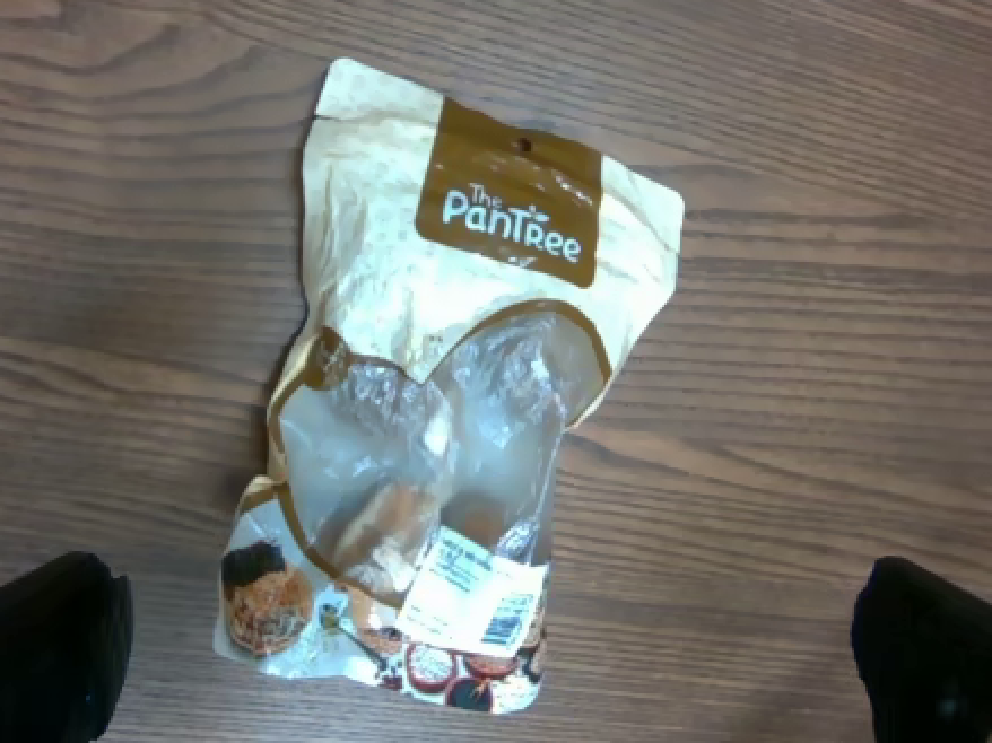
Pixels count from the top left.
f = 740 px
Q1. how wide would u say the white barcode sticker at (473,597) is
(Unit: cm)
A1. approximately 4.5 centimetres

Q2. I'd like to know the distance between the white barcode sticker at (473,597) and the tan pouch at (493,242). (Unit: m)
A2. approximately 0.128 metres

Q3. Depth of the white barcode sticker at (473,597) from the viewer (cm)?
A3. approximately 26.6 centimetres

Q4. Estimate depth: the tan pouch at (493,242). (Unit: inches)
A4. approximately 10.3 inches

